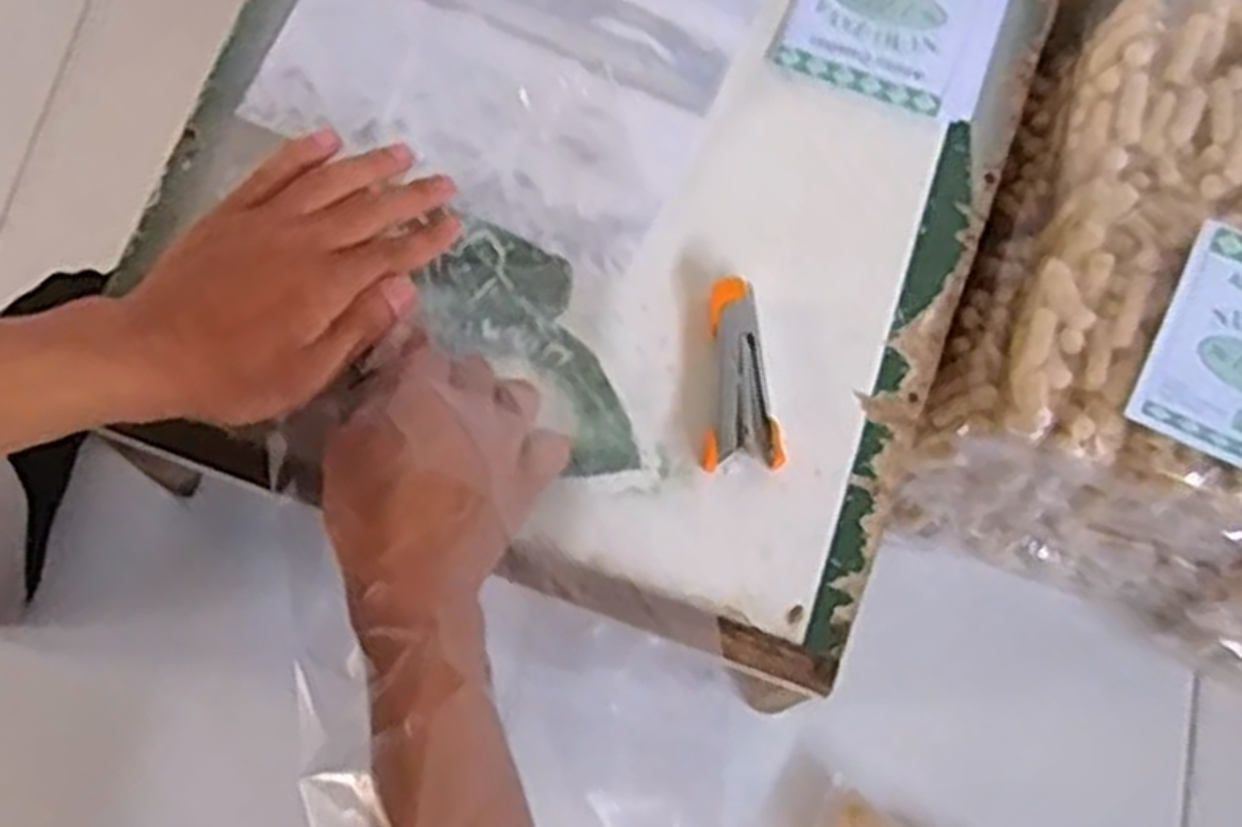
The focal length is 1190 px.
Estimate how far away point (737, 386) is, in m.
0.55
